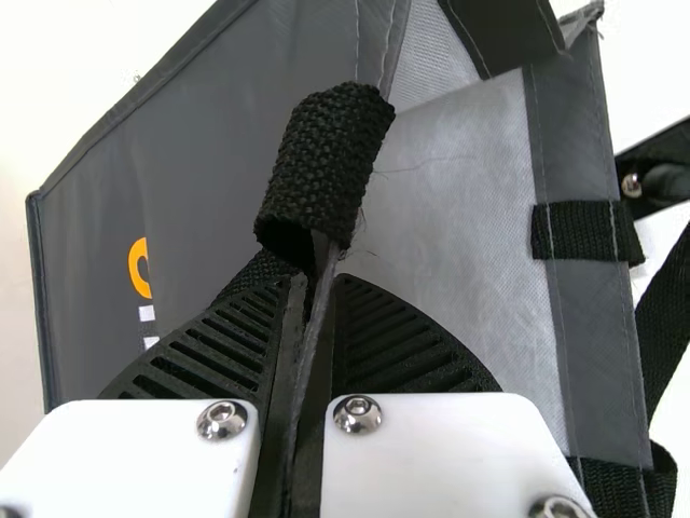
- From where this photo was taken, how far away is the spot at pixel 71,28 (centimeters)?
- 52.9 cm
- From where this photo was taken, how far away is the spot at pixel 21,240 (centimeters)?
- 43.6 cm
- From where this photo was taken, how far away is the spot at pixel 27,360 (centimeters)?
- 40.4 cm
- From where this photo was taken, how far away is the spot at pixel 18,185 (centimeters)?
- 45.3 cm
